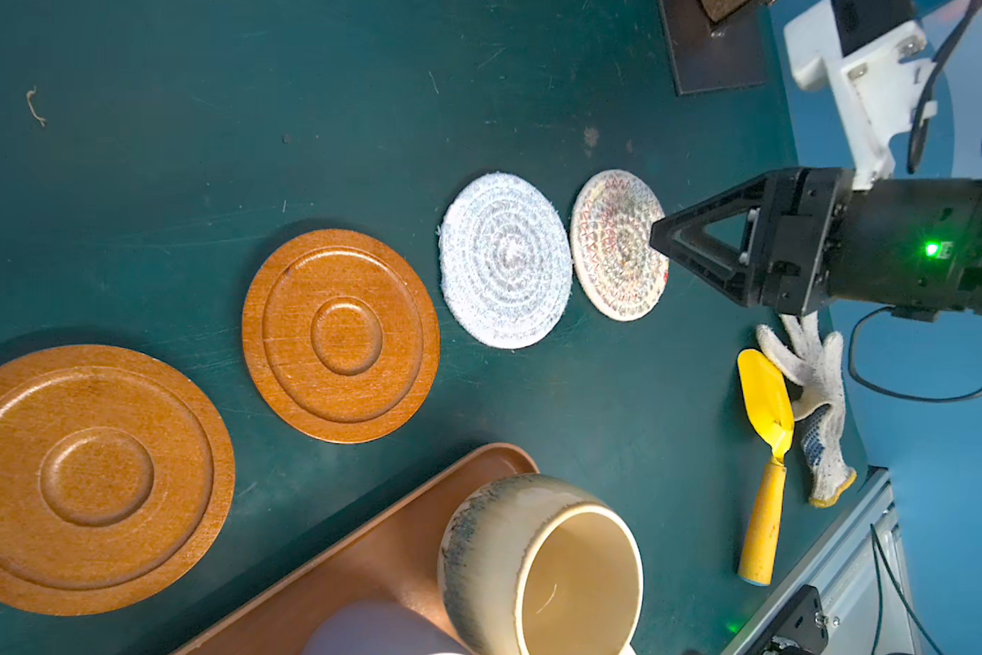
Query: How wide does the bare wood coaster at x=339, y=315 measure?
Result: approximately 4.2 inches
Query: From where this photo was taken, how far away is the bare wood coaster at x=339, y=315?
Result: approximately 10.2 inches
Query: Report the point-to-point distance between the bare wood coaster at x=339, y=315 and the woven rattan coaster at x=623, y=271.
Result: approximately 8.7 inches
